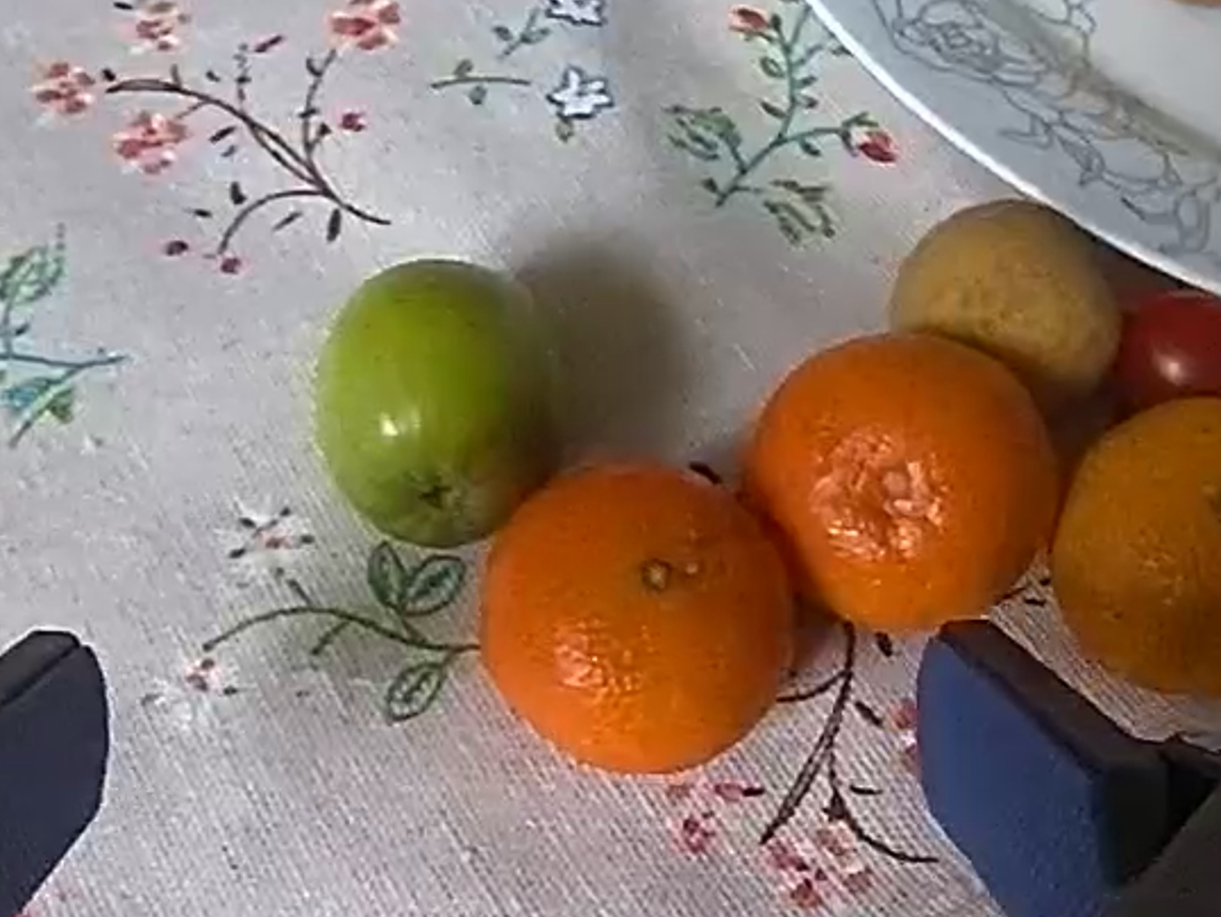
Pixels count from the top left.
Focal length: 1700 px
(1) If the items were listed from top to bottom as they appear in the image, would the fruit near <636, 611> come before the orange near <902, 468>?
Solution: no
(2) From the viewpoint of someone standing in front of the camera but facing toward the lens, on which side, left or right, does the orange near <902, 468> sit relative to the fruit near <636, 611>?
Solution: left
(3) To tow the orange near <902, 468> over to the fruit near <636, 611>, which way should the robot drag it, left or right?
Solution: left
